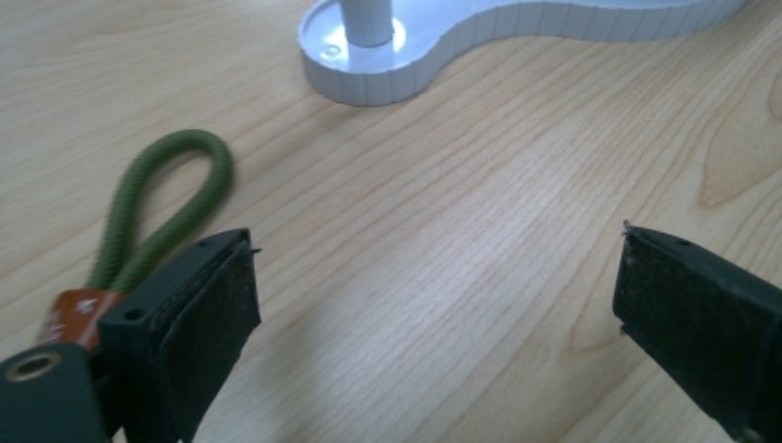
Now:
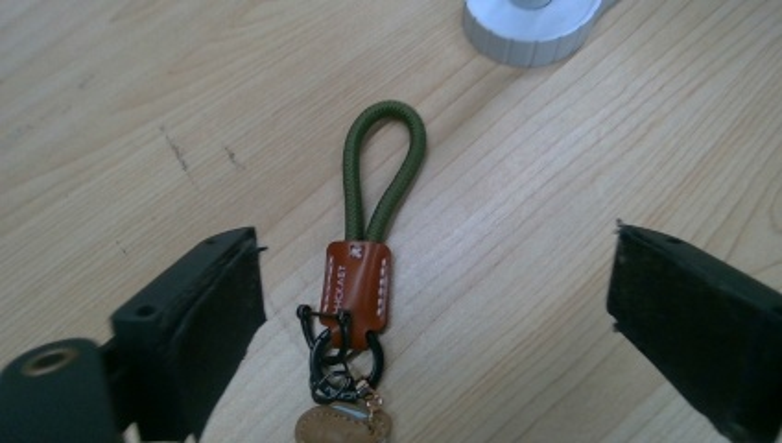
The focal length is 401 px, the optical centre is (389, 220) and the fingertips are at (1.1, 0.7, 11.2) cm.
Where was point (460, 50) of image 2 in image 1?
[296, 88]
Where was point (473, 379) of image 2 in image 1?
out of view
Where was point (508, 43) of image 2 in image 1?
[335, 75]
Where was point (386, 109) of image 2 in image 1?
[187, 139]
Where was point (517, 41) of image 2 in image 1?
[343, 72]
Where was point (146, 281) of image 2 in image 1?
out of view
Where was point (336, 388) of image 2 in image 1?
out of view
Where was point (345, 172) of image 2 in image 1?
[111, 214]
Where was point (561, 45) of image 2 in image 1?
[395, 81]
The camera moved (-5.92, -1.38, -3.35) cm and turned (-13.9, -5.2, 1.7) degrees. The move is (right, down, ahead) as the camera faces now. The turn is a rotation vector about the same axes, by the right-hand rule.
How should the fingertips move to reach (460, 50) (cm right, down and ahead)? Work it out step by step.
Same point in image 1: (296, 88)
Lens distortion: small
Without the rotation = (296, 88) rotated by (13.9, 5.2, -1.7) degrees = (319, -25)
Disparity in x = 319 - 460 = -141 px
Pixels from centre = 319 - 389 = -70 px
Depth = (focal length × move right - pixels from centre × move ahead) / disparity = (401 × (-5.92) - (-70) × (-3.35)) / (-141) = (-2373.92 - 234.5) / (-141) = -2608.42 / (-141) = 18.5 cm
Right of the camera = (x - centre x) × depth / focal length = (460 - 389) × 18.5 / 401 = 3.3 cm
Down from the camera = (y - centre y) × depth / focal length = (50 - 220) × 18.5 / 401 = -7.8 cm
Offset = (right, down, depth) - fingertips = (3.3, -7.8, 18.5) - (1.1, 0.7, 11.2) = (2.2, -8.5, 7.3) cm
If I closed now, would that point be between the fingertips? no
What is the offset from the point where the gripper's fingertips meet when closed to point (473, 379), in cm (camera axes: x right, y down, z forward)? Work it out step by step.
Same point in image 1: out of view, so can't triangulate
Estimated depth ≈ 14.2 cm
Right of the camera = (x - centre x) × depth / focal length = (473 - 389) × 14.2 / 401 = 3.0 cm
Down from the camera = (y - centre y) × depth / focal length = (379 - 220) × 14.2 / 401 = 5.6 cm
Offset = (right, down, depth) - fingertips = (3.0, 5.6, 14.2) - (1.1, 0.7, 11.2) = (1.9, 4.9, 3.0) cm
If I closed now, would that point be between the fingertips? no
